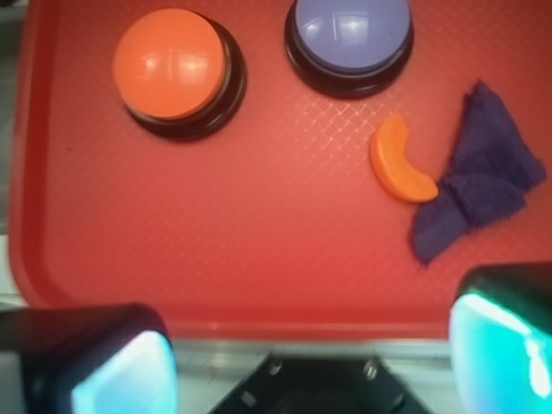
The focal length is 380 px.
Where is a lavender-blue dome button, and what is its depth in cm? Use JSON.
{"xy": [349, 22], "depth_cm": 22.4}
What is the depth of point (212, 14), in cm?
26.1
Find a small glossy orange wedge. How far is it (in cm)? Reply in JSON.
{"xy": [400, 161], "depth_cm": 23.9}
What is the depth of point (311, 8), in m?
0.225
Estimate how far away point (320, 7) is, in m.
0.225
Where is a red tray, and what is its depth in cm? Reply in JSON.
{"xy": [278, 256], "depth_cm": 25.0}
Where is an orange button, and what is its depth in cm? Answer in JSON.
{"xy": [174, 68], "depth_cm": 22.3}
